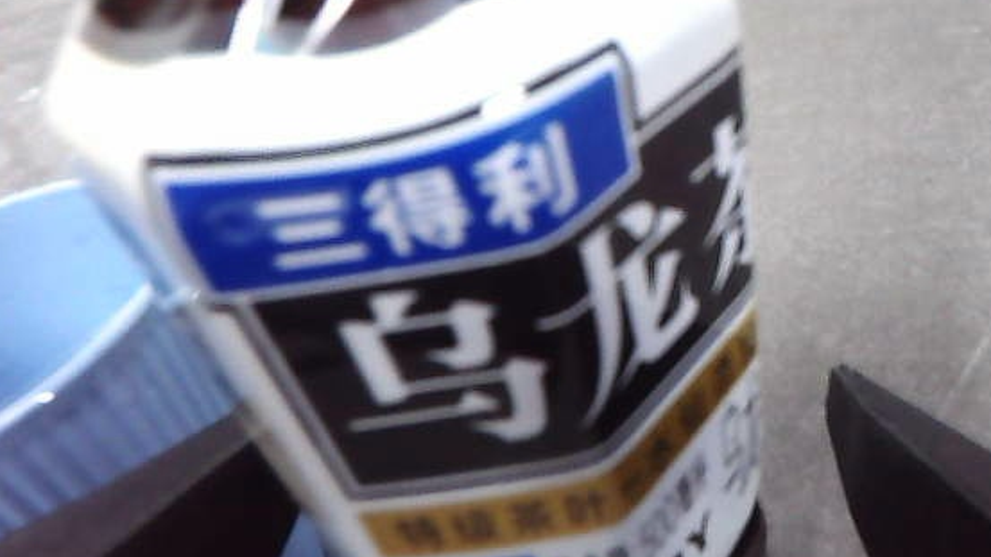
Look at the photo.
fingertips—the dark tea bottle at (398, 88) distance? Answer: approximately 7.8 cm
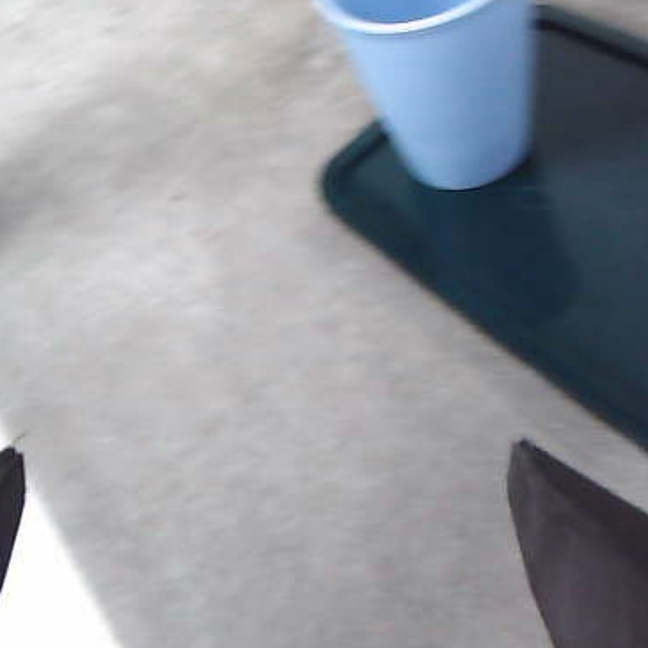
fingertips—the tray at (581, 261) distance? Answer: approximately 24.5 cm
